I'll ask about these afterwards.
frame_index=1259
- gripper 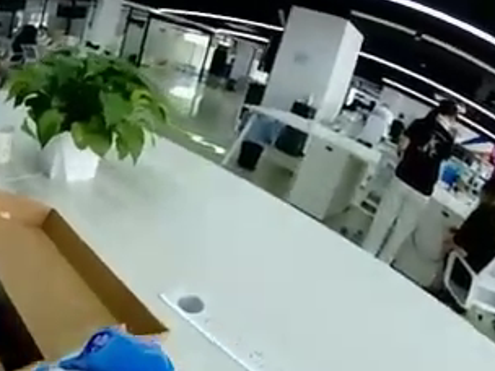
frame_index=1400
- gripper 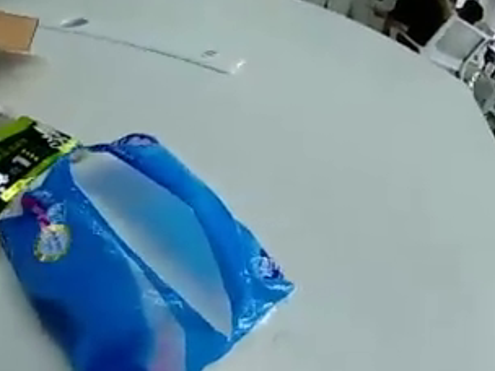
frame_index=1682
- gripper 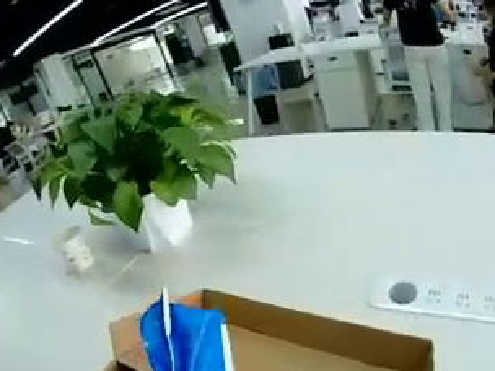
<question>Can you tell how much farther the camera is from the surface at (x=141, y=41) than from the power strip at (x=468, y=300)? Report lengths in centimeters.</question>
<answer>~527 centimetres</answer>
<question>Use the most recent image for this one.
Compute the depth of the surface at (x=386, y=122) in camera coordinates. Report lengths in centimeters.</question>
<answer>~303 centimetres</answer>
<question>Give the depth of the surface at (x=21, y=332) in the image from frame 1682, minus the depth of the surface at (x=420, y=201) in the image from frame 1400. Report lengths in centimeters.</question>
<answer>21 centimetres</answer>
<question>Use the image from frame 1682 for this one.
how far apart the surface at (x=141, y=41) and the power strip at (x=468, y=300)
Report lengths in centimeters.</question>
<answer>~632 centimetres</answer>
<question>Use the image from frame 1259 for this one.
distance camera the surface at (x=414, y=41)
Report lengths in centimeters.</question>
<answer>~494 centimetres</answer>
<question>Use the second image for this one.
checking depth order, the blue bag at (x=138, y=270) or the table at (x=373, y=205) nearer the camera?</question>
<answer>the blue bag</answer>
